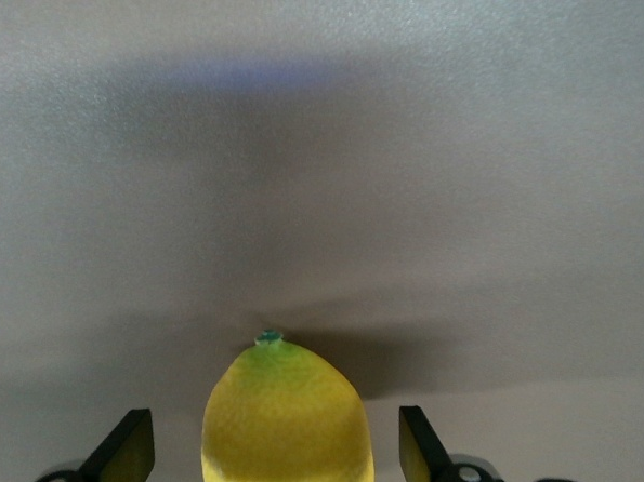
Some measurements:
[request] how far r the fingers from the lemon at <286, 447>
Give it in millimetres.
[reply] It measures 39 millimetres.
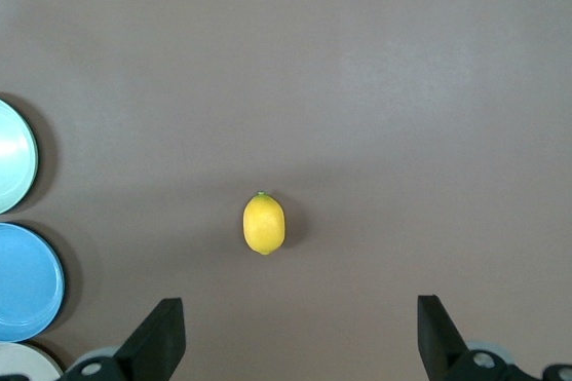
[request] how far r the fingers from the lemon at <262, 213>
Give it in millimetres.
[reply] It measures 416 millimetres.
